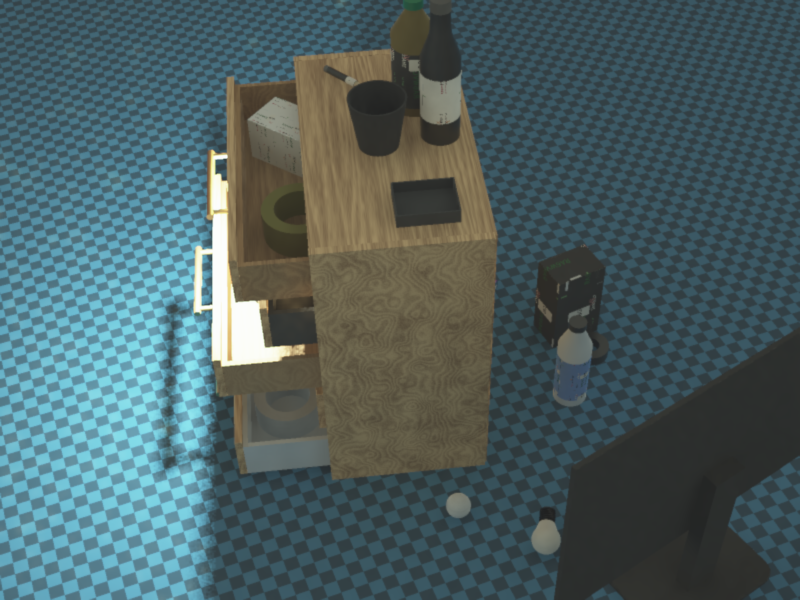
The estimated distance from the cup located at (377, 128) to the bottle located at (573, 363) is fifty-six centimetres.
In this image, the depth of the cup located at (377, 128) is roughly one hundred seventy-two centimetres.
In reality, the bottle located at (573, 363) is six centimetres wide.
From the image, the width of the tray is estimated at nine centimetres.
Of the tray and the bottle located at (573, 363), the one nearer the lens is the tray.
